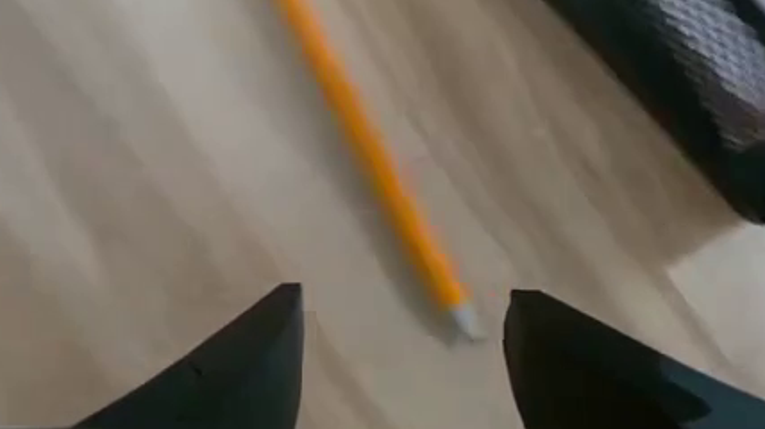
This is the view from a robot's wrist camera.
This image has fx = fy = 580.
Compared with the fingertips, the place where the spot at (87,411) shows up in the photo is lower.
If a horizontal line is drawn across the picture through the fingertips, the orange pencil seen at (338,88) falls above it.
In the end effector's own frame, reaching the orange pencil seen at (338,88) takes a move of 2 cm to the left, 3 cm up and 5 cm forward.
